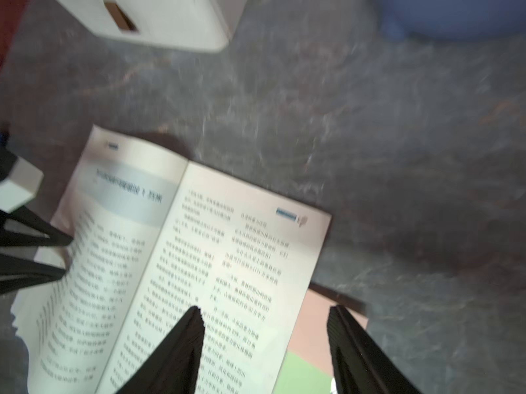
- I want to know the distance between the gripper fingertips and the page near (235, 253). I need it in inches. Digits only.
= 6
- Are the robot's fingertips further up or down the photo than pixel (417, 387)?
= Up.
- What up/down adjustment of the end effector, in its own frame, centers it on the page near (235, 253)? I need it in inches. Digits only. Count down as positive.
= 3
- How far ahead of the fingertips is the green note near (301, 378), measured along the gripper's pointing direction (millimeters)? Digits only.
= 47
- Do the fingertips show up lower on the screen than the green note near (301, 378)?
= No.
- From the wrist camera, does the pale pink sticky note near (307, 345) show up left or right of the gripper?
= right
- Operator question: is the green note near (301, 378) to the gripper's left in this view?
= No.
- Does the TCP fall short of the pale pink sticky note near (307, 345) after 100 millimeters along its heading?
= No.
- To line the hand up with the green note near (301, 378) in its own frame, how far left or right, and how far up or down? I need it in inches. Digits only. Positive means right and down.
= [1, 6]
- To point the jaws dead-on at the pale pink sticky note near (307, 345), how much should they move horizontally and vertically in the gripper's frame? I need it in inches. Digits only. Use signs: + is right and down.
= [2, 5]
